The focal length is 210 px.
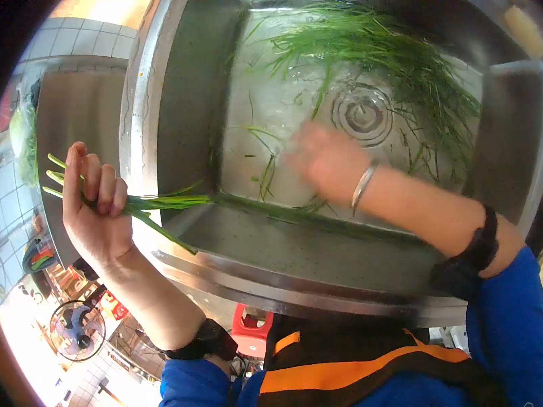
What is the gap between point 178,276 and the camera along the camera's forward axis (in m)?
0.280

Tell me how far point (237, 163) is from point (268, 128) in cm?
8.8

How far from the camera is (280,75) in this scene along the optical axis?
289 mm

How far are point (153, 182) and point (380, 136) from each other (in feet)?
1.183

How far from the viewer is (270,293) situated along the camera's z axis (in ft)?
0.814

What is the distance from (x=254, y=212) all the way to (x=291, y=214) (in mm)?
66

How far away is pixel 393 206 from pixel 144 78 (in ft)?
1.068

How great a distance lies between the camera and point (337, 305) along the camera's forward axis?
23.2 centimetres

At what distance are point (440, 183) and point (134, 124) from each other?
48.6cm

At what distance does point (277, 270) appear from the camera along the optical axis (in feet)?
0.795

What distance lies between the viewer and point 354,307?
228mm

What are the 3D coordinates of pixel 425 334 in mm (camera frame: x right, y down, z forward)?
(314, 275, 280)

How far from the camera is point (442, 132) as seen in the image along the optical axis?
0.814 feet

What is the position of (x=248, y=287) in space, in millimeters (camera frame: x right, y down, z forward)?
(-32, 107, 254)

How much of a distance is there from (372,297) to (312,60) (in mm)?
358

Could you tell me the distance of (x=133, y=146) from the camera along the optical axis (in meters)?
0.225

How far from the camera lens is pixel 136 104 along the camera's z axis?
205 mm

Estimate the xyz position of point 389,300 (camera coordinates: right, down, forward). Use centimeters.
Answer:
(14.8, 12.4, 21.3)
